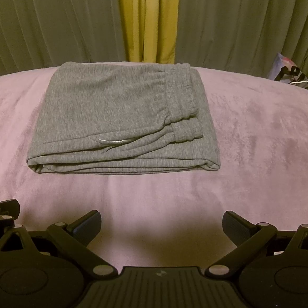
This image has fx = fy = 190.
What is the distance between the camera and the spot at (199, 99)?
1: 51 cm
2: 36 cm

2: 36 cm

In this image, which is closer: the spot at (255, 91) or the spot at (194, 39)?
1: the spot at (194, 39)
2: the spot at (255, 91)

2: the spot at (255, 91)

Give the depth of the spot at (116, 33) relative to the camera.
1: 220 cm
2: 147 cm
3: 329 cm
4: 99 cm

4: 99 cm

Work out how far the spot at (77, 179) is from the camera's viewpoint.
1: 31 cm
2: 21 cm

1: 31 cm

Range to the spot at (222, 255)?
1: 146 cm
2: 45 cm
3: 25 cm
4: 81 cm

3: 25 cm

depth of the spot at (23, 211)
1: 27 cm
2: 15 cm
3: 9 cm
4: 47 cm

1: 27 cm

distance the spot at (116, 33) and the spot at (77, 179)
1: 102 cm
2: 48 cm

1: 102 cm

